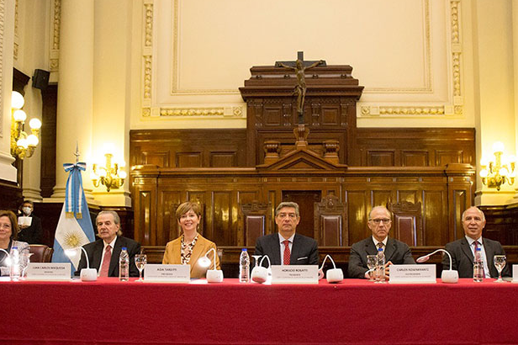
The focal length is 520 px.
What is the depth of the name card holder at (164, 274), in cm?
283.6
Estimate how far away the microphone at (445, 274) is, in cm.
279.7
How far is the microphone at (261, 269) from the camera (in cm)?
278.1
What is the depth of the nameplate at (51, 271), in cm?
292.2
